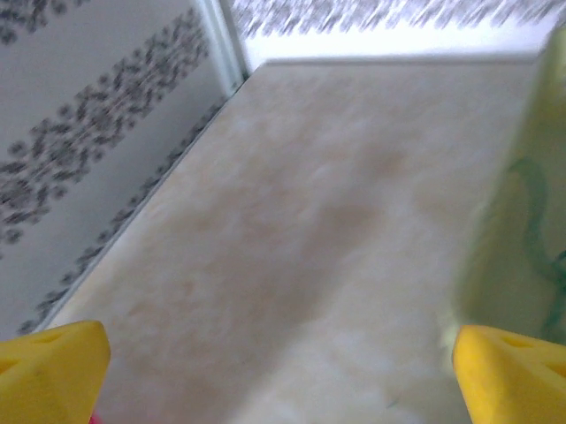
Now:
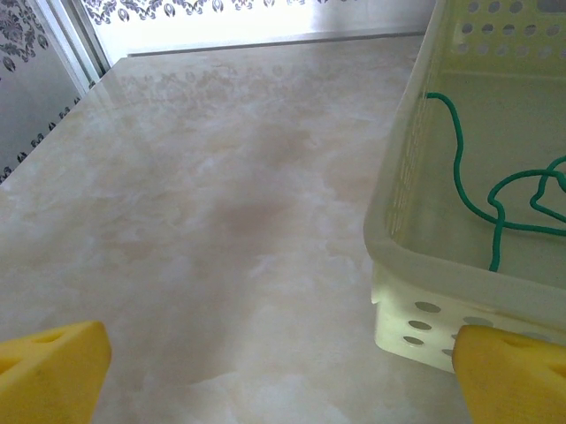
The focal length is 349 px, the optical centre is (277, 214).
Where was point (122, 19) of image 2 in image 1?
[264, 35]
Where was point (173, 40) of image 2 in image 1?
[304, 52]
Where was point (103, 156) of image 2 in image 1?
[244, 154]
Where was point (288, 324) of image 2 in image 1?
[364, 298]
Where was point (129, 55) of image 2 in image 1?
[267, 64]
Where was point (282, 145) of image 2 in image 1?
[382, 162]
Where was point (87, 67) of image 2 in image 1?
[234, 74]
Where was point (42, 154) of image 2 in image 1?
[202, 146]
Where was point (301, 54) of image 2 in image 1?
[414, 74]
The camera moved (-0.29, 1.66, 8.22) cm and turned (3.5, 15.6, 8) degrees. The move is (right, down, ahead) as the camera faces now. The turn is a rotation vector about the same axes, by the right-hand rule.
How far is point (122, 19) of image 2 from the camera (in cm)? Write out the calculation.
Same point in image 1: (264, 35)
Lens distortion: small
Corrected for the turn = (264, 35) rotated by (-3.5, -15.6, -8) degrees = (143, 62)
Shift in y = 62 - 19 = 43 px
Pixels from centre = 62 - 214 = -152 px
Depth = (focal length * move down - pixels from centre * move ahead) / shift = (349 * 1.66 - (-152) * 8.22) / 43 = (579.34 - (-1249.44)) / 43 = 1828.78 / 43 = 42.5 cm
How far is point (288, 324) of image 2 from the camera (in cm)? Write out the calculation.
Same point in image 1: (364, 298)
Lens distortion: small
Corrected for the turn = (364, 298) rotated by (-3.5, -15.6, -8) degrees = (280, 311)
Shift in y = 311 - 324 = -13 px
Pixels from centre = 311 - 214 = 97 px
Depth = (focal length * move down - pixels from centre * move ahead) / shift = (349 * 1.66 - 97 * 8.22) / (-13) = (579.34 - 797.34) / (-13) = -218 / (-13) = 16.8 cm
